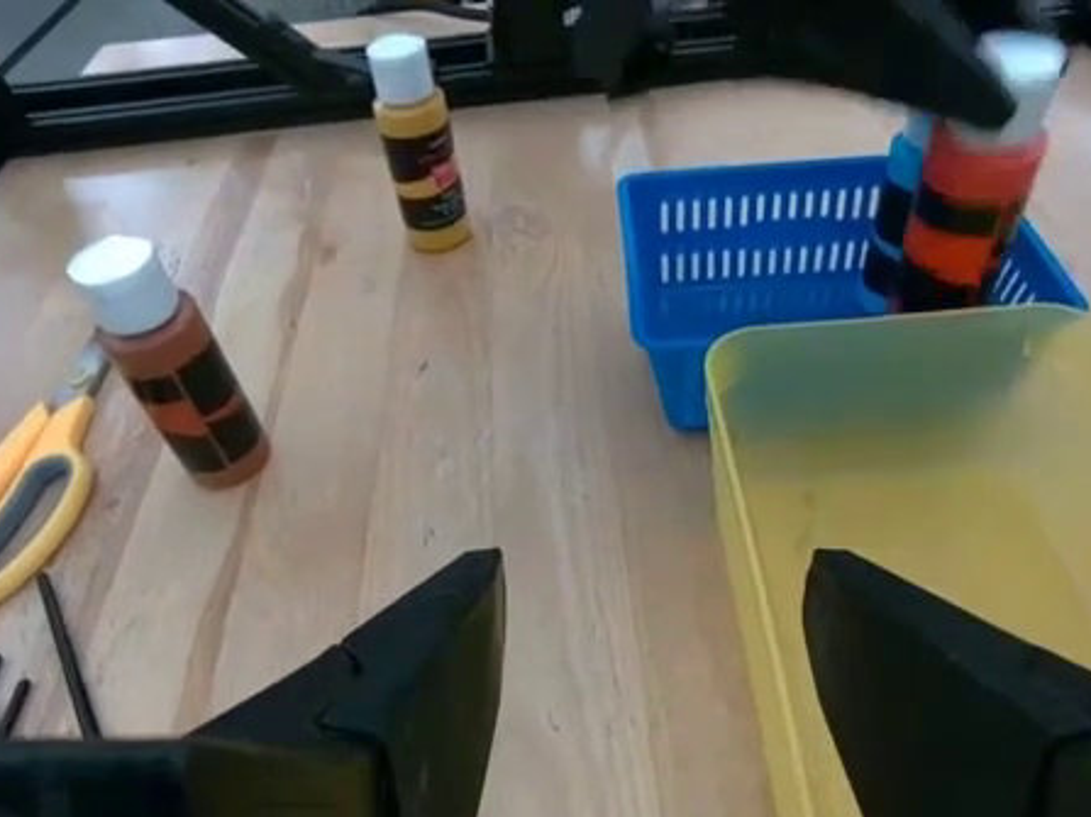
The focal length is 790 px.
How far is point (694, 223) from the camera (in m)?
0.353
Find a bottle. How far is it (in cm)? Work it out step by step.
Location: (157, 340)
Edges: (94, 245), (252, 476)
Size in pixels = √((252 − 94)² + (476 − 245)²) = 280 px
Physical size ≈ 10.1 cm
Distance from the camera = focal length × physical size ÷ size in pixels = 790 × 10.1 ÷ 280 = 28.5 cm
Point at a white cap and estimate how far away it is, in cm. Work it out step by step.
Location: (118, 276)
Edges: (101, 240), (146, 329)
Size in pixels = √((146 − 101)² + (329 − 240)²) = 100 px
Physical size ≈ 3.2 cm
Distance from the camera = focal length × physical size ÷ size in pixels = 790 × 3.2 ÷ 100 = 25.3 cm
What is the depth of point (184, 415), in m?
0.283
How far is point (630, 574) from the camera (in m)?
0.275
